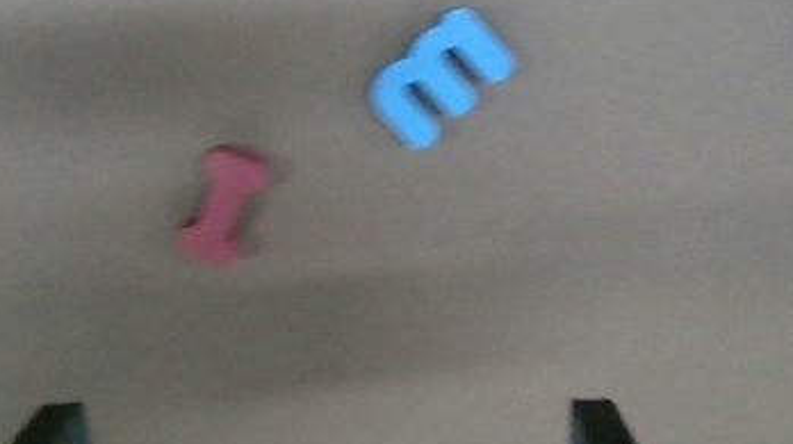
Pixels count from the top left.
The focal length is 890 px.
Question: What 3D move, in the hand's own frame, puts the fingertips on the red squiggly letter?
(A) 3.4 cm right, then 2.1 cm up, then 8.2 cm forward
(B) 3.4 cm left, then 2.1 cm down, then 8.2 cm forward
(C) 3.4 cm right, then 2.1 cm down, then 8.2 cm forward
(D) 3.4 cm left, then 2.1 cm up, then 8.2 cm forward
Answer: D

